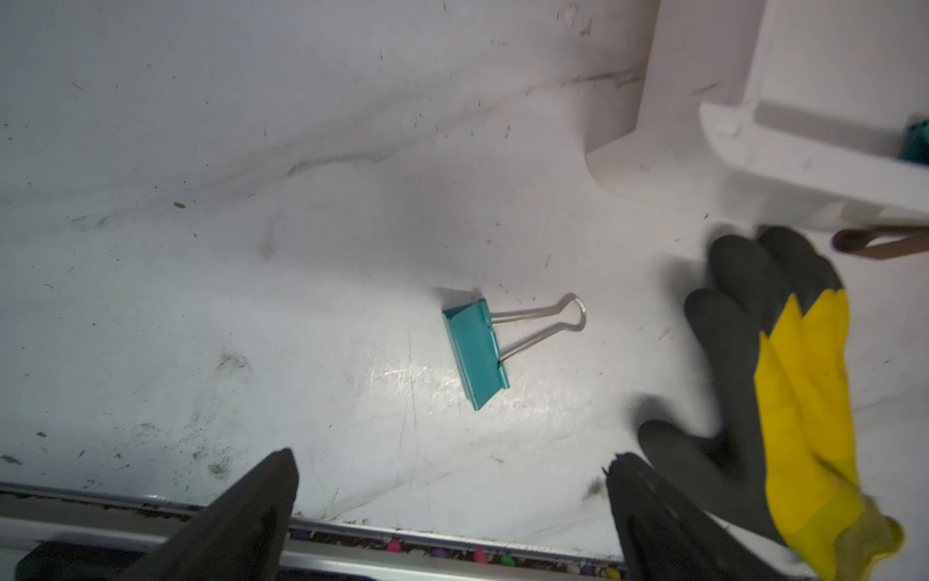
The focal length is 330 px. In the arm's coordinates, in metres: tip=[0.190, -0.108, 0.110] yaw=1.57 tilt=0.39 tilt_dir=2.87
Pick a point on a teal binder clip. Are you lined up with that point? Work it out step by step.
Teal binder clip: pixel (469, 321)
Spot straight below the gripper: (440, 361)
Gap right in the picture: about 0.015 m
Gap up in the picture: about 0.024 m
Picture right, in the arm's axes = (cos(yaw), sin(yaw)) = (cos(1.57), sin(1.57)) = (0.001, 1.000)
Picture up, in the arm's axes = (-sin(yaw), cos(yaw)) = (-1.000, 0.001)
Move = gap right * picture right + gap up * picture up = 0.015 * (0.001, 1.000) + 0.024 * (-1.000, 0.001) = (-0.024, 0.015) m
Target = tip + move = (0.190, -0.108) + (-0.024, 0.015) = (0.166, -0.093) m
Length of the move = sqrt((-0.024)^2 + 0.015^2) = 0.028 m
Lined up (within 0.02 m)? 0.028 >= 0.02, so no
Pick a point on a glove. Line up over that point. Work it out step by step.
Glove: pixel (772, 475)
Spot straight below the gripper: (440, 361)
Gap right in the picture: about 0.184 m
Gap up in the picture: about -0.058 m
Picture right, in the arm's axes = (cos(yaw), sin(yaw)) = (cos(1.57), sin(1.57)) = (0.001, 1.000)
Picture up, in the arm's axes = (-sin(yaw), cos(yaw)) = (-1.000, 0.001)
Move = gap right * picture right + gap up * picture up = 0.184 * (0.001, 1.000) + (-0.058) * (-1.000, 0.001) = (0.058, 0.184) m
Target = tip + move = (0.190, -0.108) + (0.058, 0.184) = (0.248, 0.076) m
Length of the move = sqrt(0.058^2 + 0.184^2) = 0.193 m
Lined up to begin with (within 0.02 m)? 0.193 >= 0.02, so no
